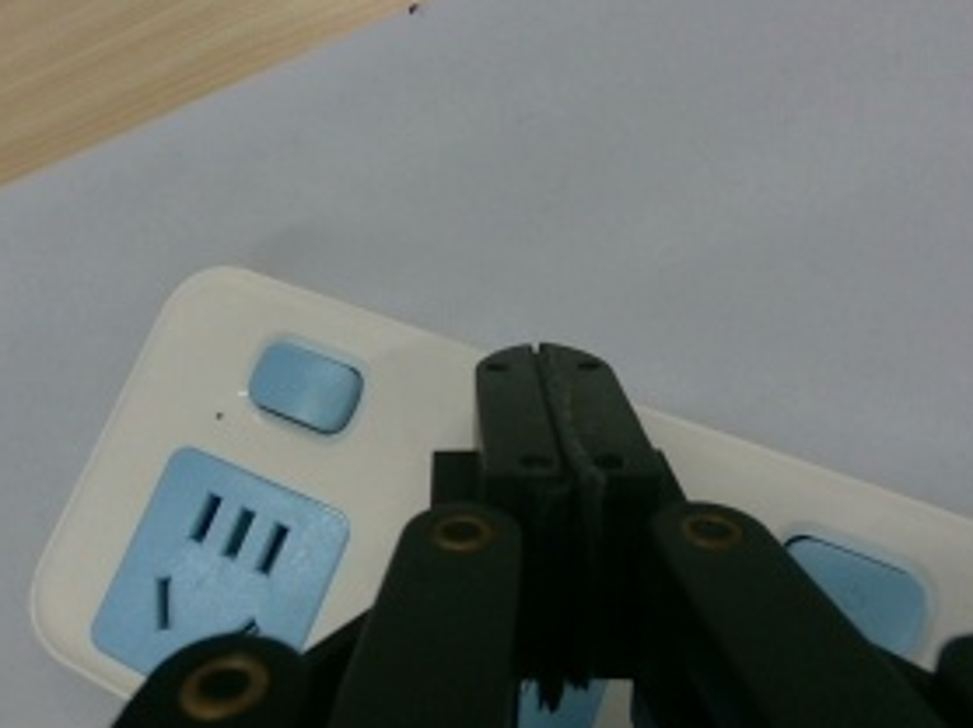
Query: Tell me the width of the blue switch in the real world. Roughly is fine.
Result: ~1 cm
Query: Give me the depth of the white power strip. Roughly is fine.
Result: ~12 cm
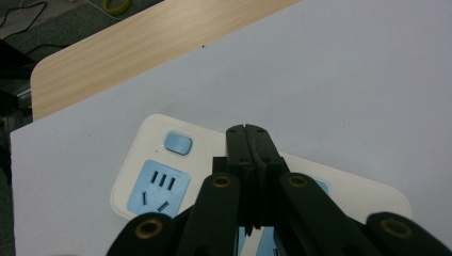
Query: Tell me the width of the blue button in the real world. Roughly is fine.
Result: ~1 cm
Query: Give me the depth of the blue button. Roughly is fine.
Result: ~15 cm
